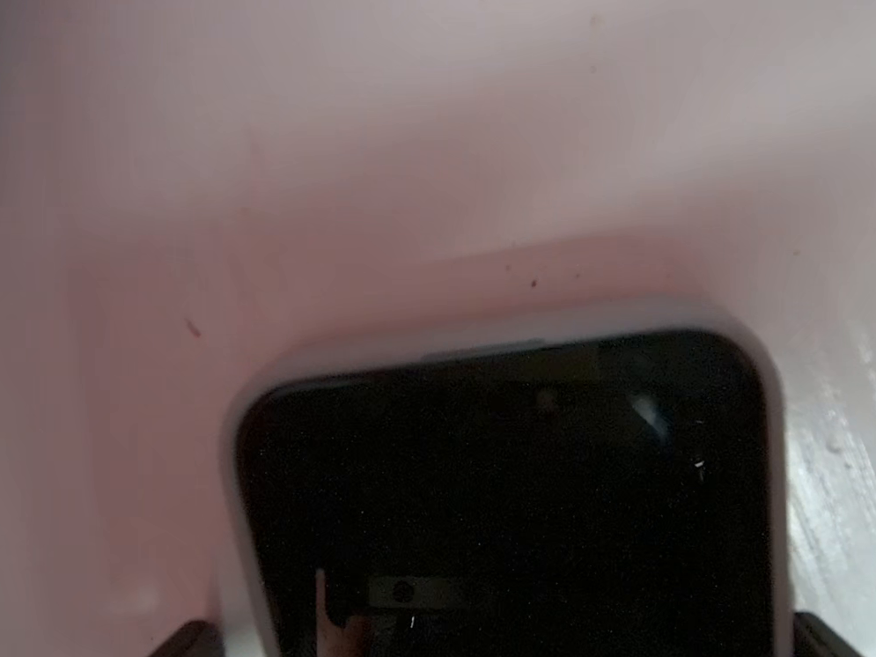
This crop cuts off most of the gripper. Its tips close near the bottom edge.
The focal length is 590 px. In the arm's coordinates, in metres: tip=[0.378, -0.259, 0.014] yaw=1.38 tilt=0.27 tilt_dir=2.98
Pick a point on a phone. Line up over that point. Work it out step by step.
Phone: at (507, 494)
Going straight down, the gripper lands at: (499, 644)
Offset right in the picture ≈ 0.002 m
Offset up in the picture ≈ 0.029 m
Picture right, in the arm's axes = (cos(yaw), sin(yaw)) = (cos(1.38), sin(1.38)) = (0.190, 0.982)
Picture up, in the arm's axes = (-sin(yaw), cos(yaw)) = (-0.982, 0.190)
Move = offset right × picture right + offset up × picture up = 0.002 × (0.190, 0.982) + 0.029 × (-0.982, 0.190) = (-0.028, 0.007) m
New position = tip + move = (0.378, -0.259) + (-0.028, 0.007) = (0.350, -0.252) m
Length of the move = √((-0.028)² + 0.007²) = 0.029 m
Lined up before moving (within 0.02 m)? 0.029 ≥ 0.02, so no
